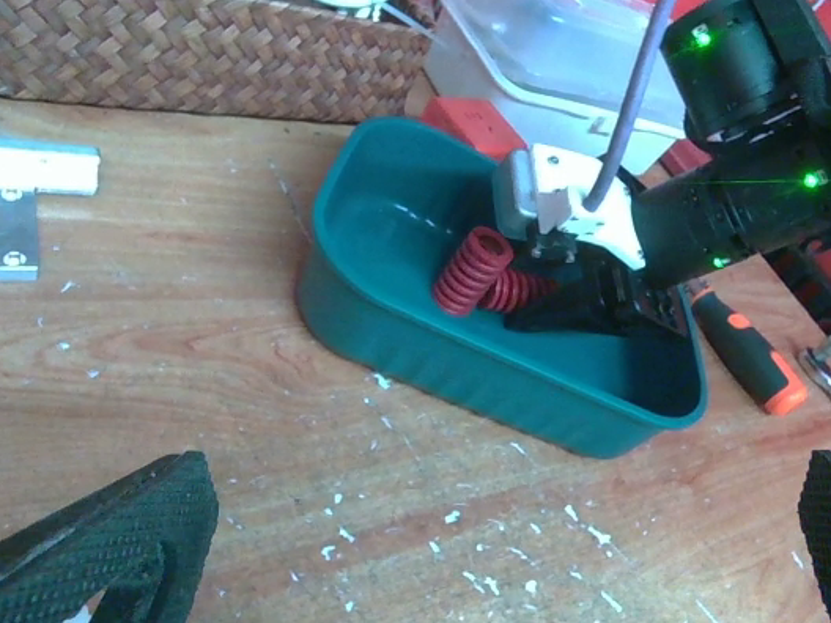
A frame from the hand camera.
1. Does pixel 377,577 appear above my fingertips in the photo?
no
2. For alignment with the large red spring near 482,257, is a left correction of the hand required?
yes
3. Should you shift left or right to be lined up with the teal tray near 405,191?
left
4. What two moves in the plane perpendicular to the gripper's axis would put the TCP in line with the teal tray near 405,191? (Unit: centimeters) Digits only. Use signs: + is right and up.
-7.0, -6.3
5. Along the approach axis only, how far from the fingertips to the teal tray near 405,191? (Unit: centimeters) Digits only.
32.5
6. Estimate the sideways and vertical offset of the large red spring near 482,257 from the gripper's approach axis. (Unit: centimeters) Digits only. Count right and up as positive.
-1.5, -7.8
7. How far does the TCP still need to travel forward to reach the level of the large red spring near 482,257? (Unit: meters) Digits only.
0.251
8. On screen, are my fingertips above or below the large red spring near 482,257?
below
